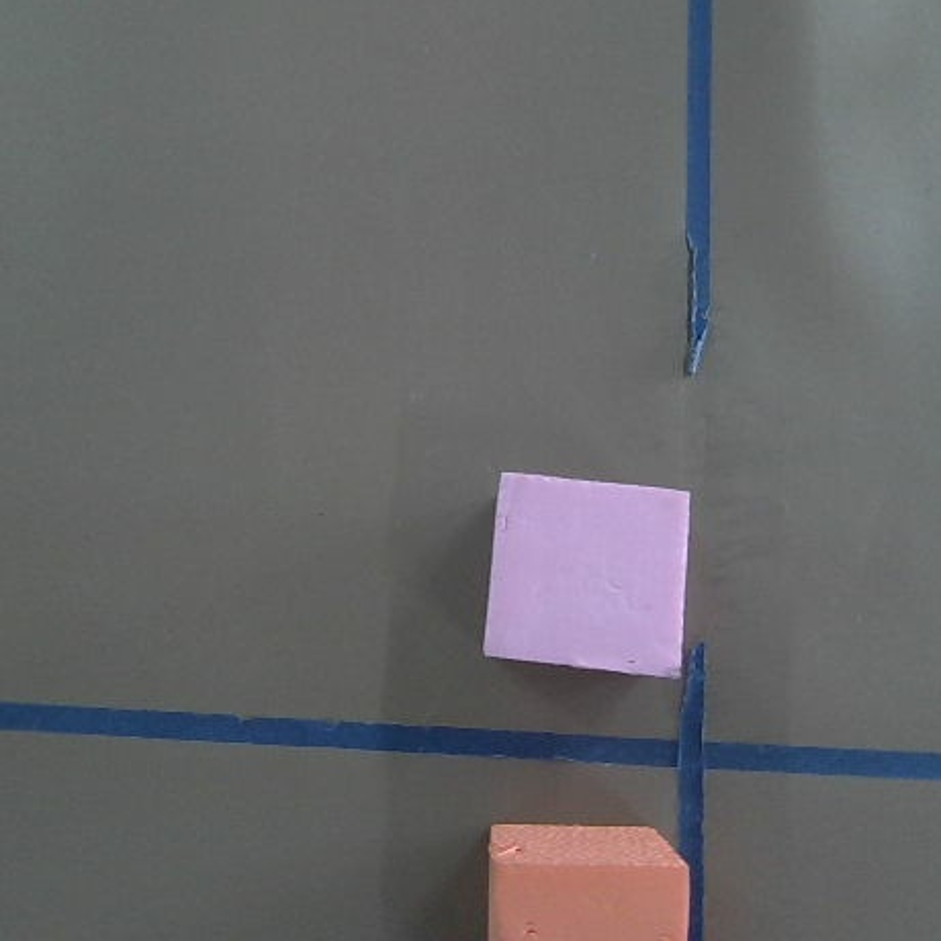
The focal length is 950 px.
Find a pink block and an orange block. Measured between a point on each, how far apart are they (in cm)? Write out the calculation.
Pink block: pixel (588, 561), depth ≈ 30.3 cm
Orange block: pixel (565, 880), depth ≈ 28.6 cm
Offset in the image plane ≈ 9.5 cm
Depth offset = 30.3 − 28.6 = 1.7 cm
Straight-line distance = √(offset in the image plane² + depth offset²) = √(9.5² + 1.7²) = 9.7 cm
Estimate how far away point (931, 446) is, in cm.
37.3
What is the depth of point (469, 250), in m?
0.383
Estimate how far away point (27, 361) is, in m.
0.369
